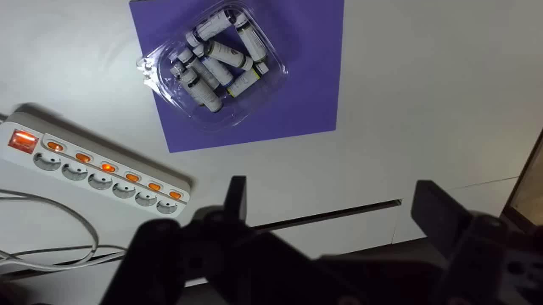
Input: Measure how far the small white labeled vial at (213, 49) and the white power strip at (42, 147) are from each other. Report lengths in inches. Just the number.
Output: 12.5
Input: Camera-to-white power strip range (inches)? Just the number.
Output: 19.5
